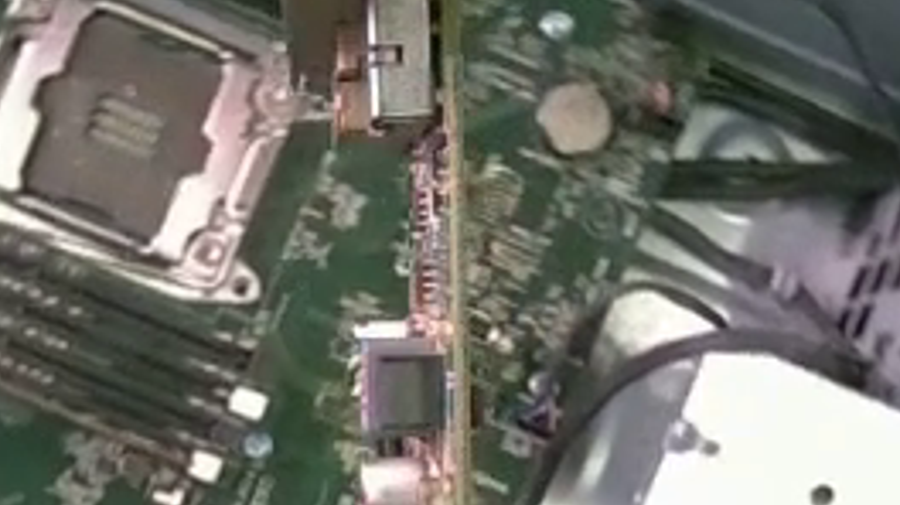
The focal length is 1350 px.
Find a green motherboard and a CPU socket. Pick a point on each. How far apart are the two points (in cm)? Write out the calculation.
Green motherboard: pixel (110, 499), depth ≈ 37.2 cm
CPU socket: pixel (117, 134), depth ≈ 37.0 cm
Offset in the image plane ≈ 10.1 cm
Depth offset = 37.2 - 37.0 = 0.2 cm
Straight-line distance = √(offset in the image plane² + depth offset²) = √(10.1² + 0.2²) = 10.1 cm
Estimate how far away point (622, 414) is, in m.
0.381
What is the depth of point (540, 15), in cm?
37.6
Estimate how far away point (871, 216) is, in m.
0.389
